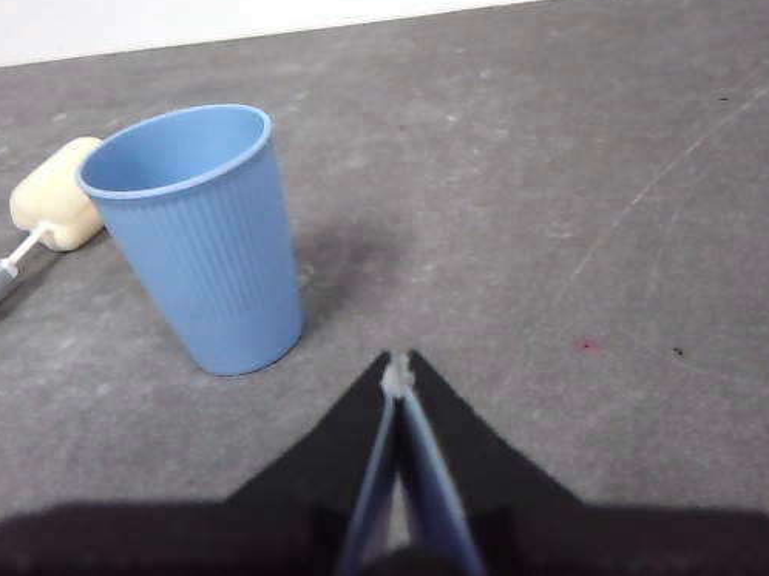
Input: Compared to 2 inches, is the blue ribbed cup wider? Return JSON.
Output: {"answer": true}
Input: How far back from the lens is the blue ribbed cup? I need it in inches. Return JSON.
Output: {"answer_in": 10.2}
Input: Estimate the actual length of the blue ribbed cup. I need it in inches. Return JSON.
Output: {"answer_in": 4.8}
